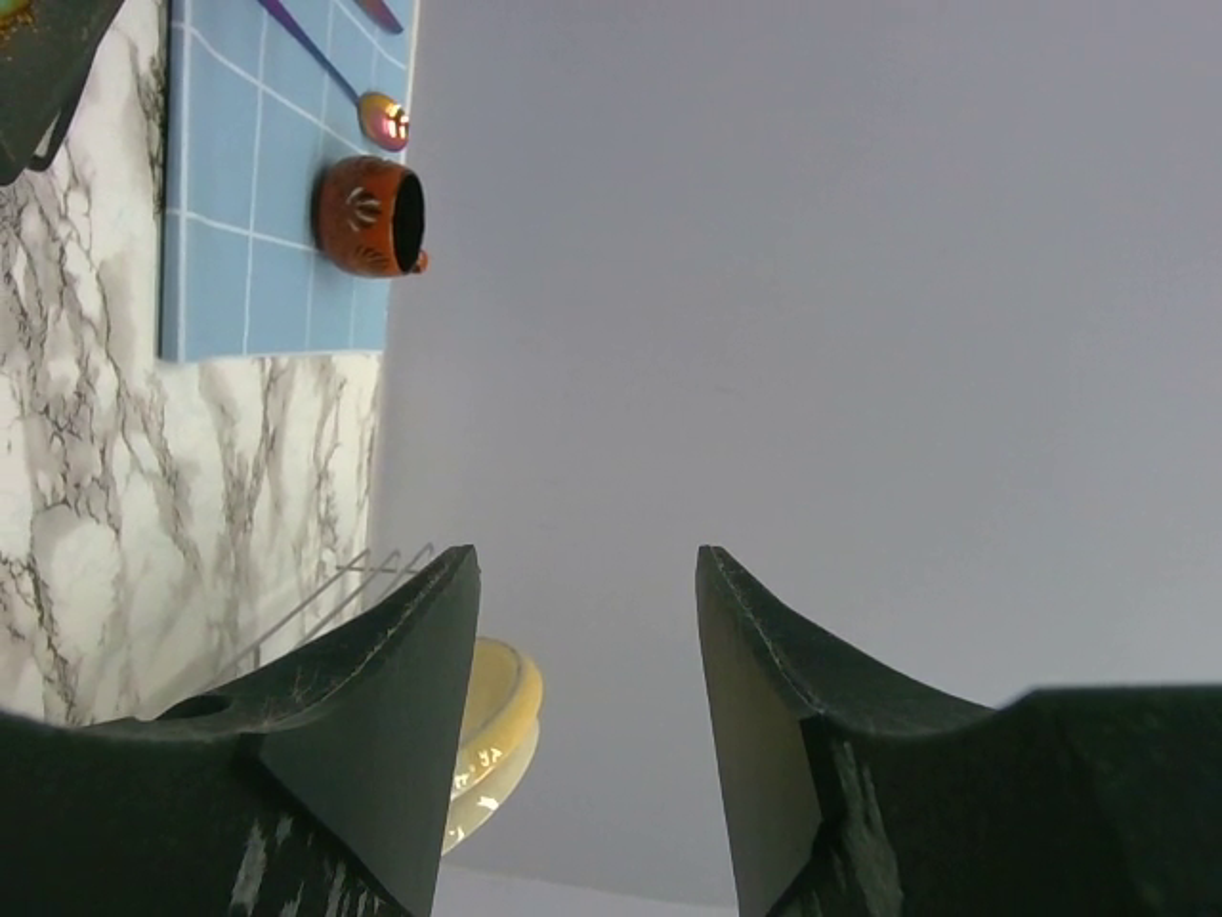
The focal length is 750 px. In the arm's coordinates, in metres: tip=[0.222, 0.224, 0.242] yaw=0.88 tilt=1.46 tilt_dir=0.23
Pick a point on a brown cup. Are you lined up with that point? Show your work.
Brown cup: at (367, 199)
Spot straight below the gripper: left of the picture
Gap right in the picture ≈ 0.189 m
Gap up in the picture ≈ -0.332 m
Picture right, in the arm's axes = (cos(yaw), sin(yaw)) = (cos(0.88), sin(0.88)) = (0.637, 0.771)
Picture up, in the arm's axes = (-sin(yaw), cos(yaw)) = (-0.771, 0.637)
Move = gap right * picture right + gap up * picture up = 0.189 * (0.637, 0.771) + (-0.332) * (-0.771, 0.637) = (0.376, -0.066) m
Target = tip + move = (0.222, 0.224) + (0.376, -0.066) = (0.598, 0.158) m
Length of the move = sqrt(0.376^2 + (-0.066)^2) = 0.382 m
Lined up (within 0.02 m)? 0.382 >= 0.02, so no
